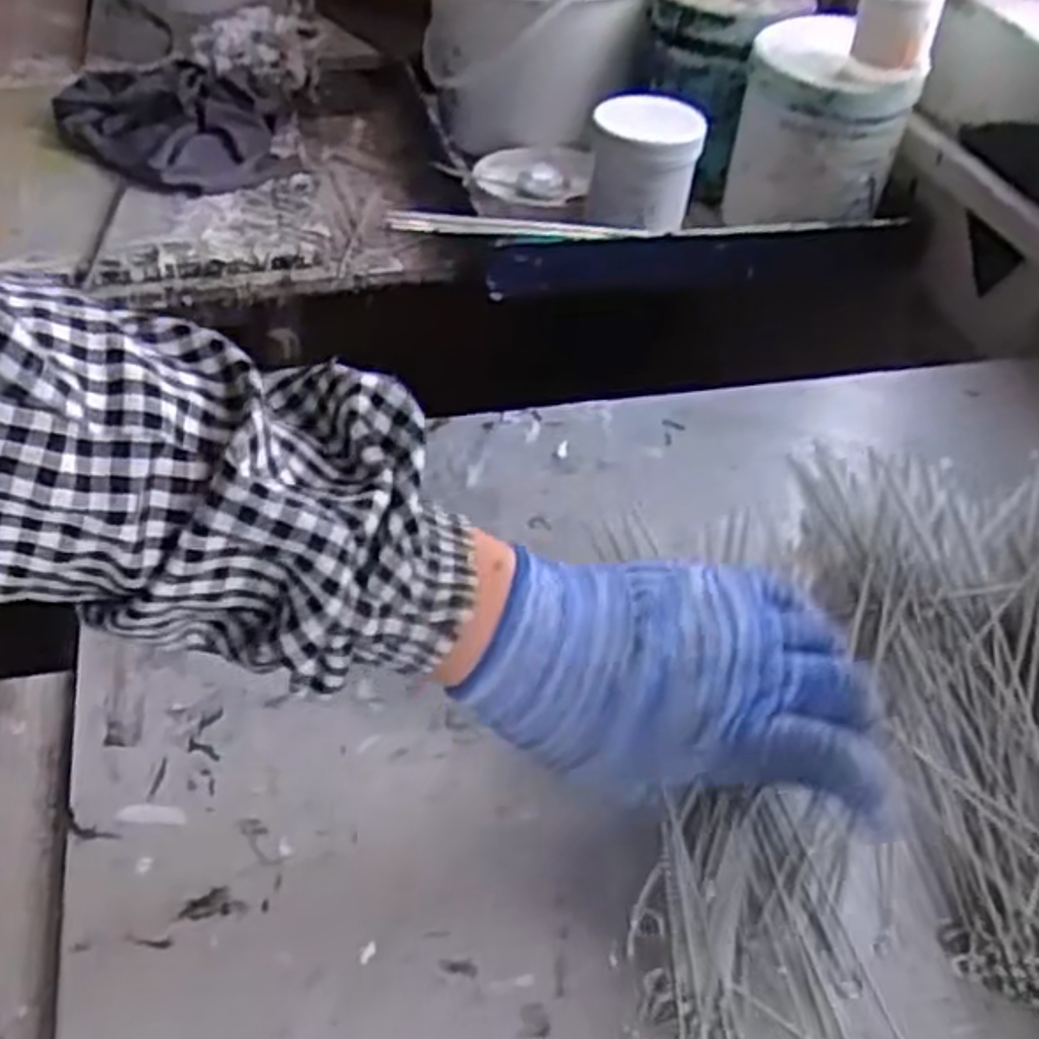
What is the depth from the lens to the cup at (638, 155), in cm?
80.5
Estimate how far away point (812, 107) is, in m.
0.779
